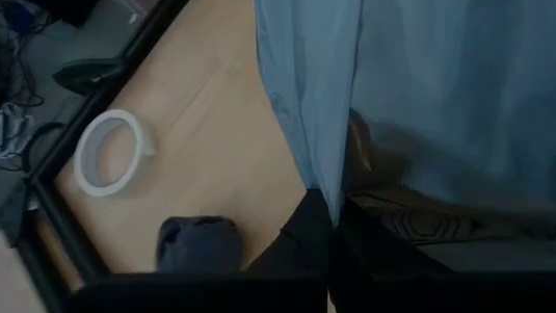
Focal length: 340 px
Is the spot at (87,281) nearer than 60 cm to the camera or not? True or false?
True
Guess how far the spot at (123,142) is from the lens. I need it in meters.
0.406 m.
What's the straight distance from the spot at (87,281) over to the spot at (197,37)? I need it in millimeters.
The distance is about 290 mm.
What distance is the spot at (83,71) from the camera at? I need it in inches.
Its depth is about 16.3 in.
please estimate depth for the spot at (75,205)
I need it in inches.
16.4 in from the camera.
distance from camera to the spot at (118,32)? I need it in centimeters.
I'd say 164.1 cm.
